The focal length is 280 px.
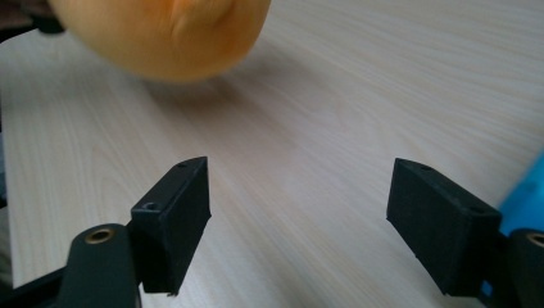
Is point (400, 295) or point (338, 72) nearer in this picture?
point (400, 295)

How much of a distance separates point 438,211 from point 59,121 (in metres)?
0.323

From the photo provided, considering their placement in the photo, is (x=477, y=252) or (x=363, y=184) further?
(x=363, y=184)

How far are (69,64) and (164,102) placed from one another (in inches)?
7.16

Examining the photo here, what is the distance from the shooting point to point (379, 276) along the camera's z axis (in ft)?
0.464

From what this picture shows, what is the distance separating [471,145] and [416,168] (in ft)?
0.429

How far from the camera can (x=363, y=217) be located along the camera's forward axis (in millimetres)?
163

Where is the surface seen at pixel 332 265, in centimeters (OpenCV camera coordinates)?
(3.3, 5.9, 14.8)

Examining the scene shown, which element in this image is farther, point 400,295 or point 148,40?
point 148,40

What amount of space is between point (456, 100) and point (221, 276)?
20.9 cm

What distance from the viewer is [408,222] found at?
88 millimetres

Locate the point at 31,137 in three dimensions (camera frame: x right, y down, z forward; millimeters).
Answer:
(-226, -15, 260)

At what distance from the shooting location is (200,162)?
9.4 centimetres

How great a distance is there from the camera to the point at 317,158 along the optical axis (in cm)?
19.6

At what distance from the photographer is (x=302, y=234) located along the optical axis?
0.162m

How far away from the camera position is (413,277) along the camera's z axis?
0.139 m

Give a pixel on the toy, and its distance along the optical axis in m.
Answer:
(159,32), 0.165 m

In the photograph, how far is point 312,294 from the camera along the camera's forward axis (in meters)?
0.141
